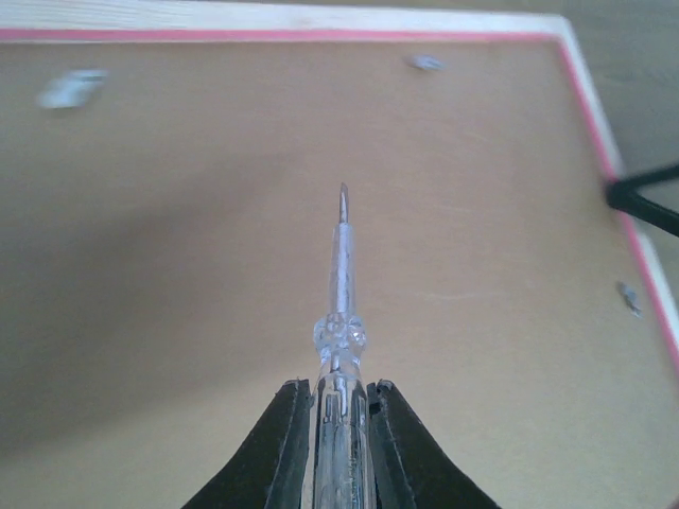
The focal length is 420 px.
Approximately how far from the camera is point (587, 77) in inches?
12.47

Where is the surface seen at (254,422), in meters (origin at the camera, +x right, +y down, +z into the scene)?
(-0.034, 0.066, 0.168)

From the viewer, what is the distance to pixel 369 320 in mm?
200

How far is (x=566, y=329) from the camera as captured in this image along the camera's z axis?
0.828 ft

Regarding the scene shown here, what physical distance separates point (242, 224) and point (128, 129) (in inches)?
2.40

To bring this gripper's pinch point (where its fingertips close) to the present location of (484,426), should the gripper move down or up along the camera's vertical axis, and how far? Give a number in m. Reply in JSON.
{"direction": "down", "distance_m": 0.052}

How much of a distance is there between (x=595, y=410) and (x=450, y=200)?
0.16 m

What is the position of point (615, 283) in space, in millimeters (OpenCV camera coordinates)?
(190, 17, 282)

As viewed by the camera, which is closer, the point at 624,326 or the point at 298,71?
the point at 298,71

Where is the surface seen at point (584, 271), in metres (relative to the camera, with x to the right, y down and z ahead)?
(0.161, 0.008, 0.271)

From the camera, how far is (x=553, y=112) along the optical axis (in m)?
0.29

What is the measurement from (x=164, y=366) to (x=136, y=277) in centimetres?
3.7

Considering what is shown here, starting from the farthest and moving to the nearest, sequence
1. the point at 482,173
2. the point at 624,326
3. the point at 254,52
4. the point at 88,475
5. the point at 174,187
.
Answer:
the point at 624,326, the point at 482,173, the point at 254,52, the point at 174,187, the point at 88,475

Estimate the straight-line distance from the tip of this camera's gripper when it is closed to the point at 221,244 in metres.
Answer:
0.11

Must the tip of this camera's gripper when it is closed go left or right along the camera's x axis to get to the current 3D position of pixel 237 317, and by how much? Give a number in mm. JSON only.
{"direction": "left", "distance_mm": 43}

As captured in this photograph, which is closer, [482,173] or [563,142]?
[482,173]

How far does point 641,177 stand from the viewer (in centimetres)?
26.1

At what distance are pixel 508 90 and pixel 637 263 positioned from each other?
15.4 cm

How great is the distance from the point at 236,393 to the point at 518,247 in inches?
7.13

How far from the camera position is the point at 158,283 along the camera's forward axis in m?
0.17

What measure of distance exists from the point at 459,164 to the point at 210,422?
188 millimetres

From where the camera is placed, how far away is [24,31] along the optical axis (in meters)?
0.17

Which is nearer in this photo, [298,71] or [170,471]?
[170,471]

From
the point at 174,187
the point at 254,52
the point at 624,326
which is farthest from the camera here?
the point at 624,326

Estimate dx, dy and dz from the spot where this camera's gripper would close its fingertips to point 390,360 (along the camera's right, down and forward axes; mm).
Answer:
(25, 14, 104)

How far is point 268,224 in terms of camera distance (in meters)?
0.19

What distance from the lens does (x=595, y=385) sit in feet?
0.83
